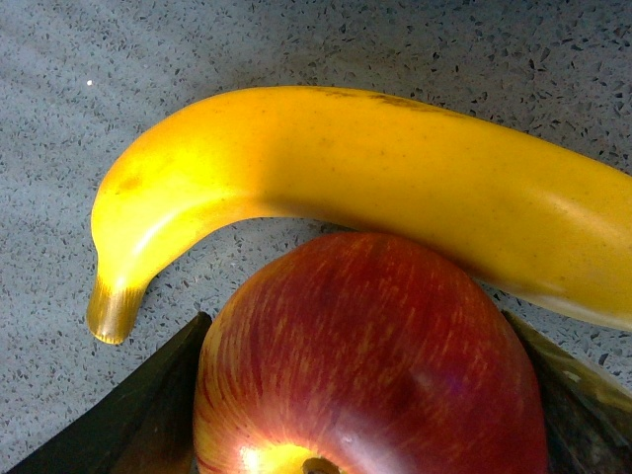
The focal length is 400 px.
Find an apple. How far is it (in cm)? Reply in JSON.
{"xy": [370, 366], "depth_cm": 6.2}
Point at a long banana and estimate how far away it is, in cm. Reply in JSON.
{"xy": [395, 189], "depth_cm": 10.1}
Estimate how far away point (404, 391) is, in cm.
6.1
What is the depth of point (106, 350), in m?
0.175
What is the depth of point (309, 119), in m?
0.109
